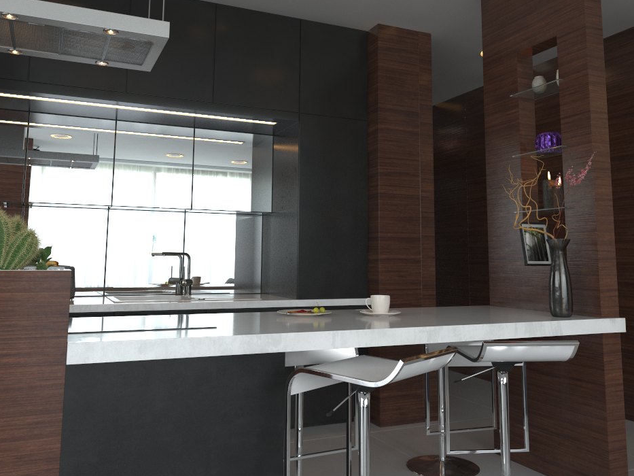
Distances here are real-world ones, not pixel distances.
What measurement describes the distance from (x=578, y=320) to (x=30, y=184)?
303 centimetres

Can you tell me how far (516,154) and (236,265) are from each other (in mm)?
2069

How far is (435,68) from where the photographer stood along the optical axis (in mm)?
4768

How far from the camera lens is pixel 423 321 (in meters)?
2.41

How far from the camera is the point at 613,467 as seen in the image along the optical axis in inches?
104

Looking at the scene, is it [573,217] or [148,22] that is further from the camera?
[573,217]

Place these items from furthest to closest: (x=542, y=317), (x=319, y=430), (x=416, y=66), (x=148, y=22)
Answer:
(x=416, y=66) > (x=319, y=430) > (x=542, y=317) > (x=148, y=22)

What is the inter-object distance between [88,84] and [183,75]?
530 millimetres

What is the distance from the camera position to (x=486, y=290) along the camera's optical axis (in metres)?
5.21

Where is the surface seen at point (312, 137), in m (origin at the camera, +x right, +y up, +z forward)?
(-0.03, 0.64, 3.78)

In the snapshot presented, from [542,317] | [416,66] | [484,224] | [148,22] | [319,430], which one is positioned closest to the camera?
[148,22]

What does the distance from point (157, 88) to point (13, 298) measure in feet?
6.44

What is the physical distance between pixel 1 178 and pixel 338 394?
2.38 m

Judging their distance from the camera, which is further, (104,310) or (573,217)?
(104,310)

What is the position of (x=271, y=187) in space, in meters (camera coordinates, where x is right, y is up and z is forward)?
(-0.32, 0.35, 4.16)

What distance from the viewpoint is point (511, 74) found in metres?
3.14

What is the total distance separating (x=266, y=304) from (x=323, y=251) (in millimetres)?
499

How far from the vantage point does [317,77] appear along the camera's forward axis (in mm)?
3805

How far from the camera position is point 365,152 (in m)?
3.93

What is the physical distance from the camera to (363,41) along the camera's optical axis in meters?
3.96

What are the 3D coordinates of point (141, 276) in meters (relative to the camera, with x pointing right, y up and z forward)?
(-1.15, -0.25, 3.99)

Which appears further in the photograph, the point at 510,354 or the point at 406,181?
the point at 406,181

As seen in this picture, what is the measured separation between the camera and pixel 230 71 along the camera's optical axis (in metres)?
3.57
